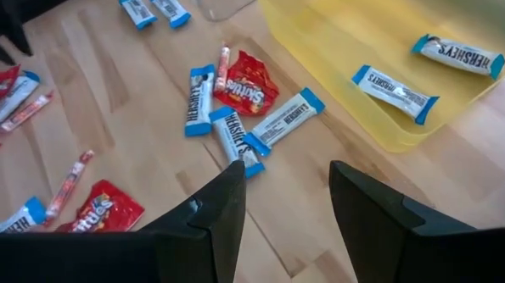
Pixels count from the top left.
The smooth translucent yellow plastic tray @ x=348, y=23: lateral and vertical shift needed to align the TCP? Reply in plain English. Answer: 3.8 in to the right and 2.3 in up in the gripper's frame.
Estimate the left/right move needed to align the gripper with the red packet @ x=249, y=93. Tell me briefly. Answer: I'd say 1.2 in to the left.
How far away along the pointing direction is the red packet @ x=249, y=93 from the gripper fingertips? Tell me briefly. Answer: Looks like 8.8 in.
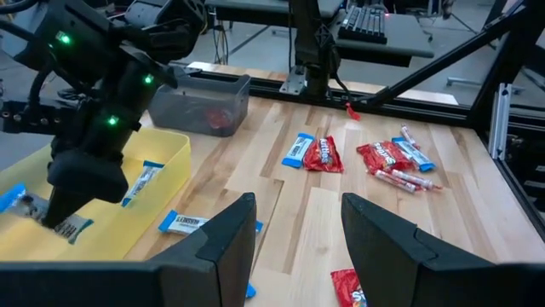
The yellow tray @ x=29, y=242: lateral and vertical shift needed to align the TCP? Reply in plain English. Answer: 12.4 in to the left and 6.3 in down in the gripper's frame.
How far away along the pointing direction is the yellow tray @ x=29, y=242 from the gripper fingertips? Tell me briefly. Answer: Looks like 7.2 in.
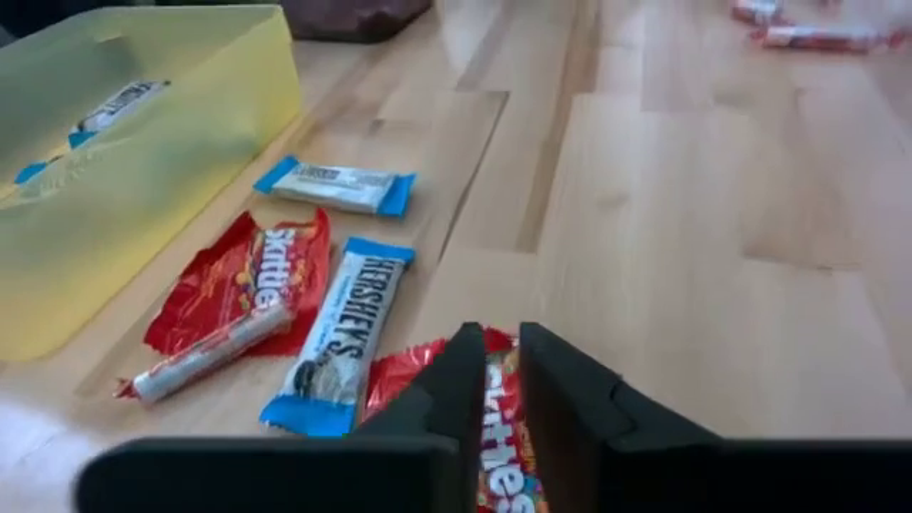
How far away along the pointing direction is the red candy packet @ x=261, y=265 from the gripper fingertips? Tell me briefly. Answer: Looks like 4.1 in.
